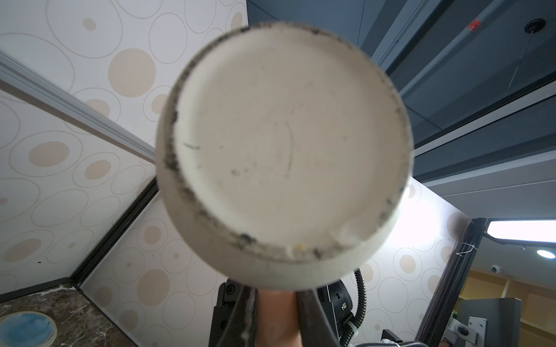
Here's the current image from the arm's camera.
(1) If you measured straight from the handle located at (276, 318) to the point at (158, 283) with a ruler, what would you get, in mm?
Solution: approximately 749 mm
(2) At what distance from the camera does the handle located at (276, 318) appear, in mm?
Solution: approximately 79 mm
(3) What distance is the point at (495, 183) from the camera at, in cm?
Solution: approximately 199 cm
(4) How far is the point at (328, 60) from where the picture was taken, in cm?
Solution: approximately 6 cm
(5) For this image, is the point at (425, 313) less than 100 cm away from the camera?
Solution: yes
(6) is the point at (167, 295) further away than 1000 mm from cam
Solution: no
